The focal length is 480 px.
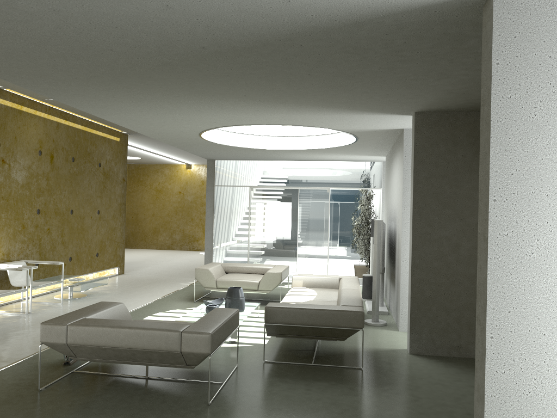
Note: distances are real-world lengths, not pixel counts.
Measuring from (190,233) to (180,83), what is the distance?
14.3 meters

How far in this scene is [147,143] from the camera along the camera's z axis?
12988mm

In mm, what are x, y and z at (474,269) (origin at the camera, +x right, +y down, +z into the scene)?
(2144, 665, 5289)

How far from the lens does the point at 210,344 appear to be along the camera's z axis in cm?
381

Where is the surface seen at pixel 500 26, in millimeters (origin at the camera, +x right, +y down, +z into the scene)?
(1136, -933, 2473)

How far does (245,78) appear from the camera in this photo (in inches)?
165

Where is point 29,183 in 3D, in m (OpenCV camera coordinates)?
(-4.11, -0.43, 7.95)

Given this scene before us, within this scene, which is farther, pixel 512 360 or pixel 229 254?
pixel 229 254

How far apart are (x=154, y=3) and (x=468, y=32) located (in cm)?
192

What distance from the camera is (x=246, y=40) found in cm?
328

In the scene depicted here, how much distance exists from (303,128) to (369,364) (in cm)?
440

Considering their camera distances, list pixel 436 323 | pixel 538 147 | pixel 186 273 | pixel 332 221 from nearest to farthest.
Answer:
pixel 538 147 → pixel 436 323 → pixel 186 273 → pixel 332 221

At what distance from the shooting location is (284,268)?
8334 mm

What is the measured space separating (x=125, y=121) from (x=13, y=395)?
3651mm

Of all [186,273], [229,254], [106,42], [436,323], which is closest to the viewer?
[106,42]

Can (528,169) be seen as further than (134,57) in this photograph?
No

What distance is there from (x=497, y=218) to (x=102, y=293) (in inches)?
306

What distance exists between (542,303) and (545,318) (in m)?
0.07

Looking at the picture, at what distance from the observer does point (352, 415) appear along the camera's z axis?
145 inches

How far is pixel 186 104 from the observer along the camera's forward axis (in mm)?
5288

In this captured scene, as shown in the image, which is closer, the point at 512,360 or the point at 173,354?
the point at 512,360

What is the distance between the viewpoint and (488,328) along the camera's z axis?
8.08 feet

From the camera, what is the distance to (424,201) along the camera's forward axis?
5372 millimetres
